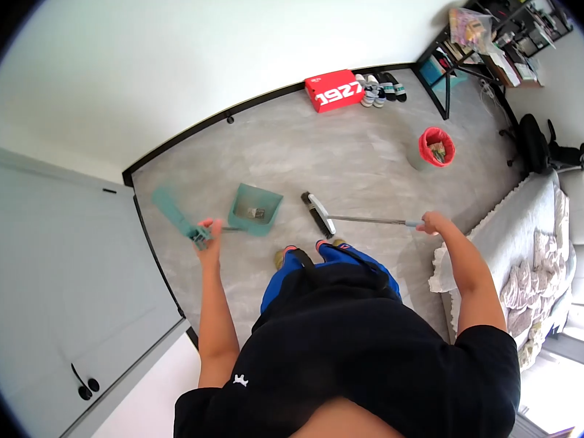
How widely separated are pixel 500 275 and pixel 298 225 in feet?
4.30

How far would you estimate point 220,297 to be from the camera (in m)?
0.43

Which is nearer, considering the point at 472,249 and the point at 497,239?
the point at 472,249

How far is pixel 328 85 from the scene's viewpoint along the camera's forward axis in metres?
1.24

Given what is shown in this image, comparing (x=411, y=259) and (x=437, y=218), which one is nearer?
(x=437, y=218)

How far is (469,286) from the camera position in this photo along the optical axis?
0.30 metres

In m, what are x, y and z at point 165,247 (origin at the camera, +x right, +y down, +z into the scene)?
(-0.820, 0.174, 1.269)

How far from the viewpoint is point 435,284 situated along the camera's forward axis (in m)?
1.10

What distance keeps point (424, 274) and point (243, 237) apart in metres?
1.24

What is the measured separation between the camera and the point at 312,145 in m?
1.34

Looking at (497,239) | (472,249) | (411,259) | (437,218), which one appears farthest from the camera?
(411,259)

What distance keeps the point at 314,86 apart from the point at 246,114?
48.2 centimetres

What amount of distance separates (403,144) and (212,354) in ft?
5.37

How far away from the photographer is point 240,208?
131.9cm

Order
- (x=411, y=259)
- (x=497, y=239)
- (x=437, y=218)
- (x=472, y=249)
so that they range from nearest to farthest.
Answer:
1. (x=472, y=249)
2. (x=437, y=218)
3. (x=497, y=239)
4. (x=411, y=259)

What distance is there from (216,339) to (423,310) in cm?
166.8

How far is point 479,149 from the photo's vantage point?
1442 mm

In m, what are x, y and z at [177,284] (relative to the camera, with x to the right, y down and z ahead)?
(-0.750, 0.418, 1.274)

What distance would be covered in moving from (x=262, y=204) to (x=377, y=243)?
0.76 meters

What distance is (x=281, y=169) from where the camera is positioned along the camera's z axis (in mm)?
1311

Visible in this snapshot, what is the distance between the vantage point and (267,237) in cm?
133.7

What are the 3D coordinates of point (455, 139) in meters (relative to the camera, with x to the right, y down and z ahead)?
(1.357, -0.683, 1.420)
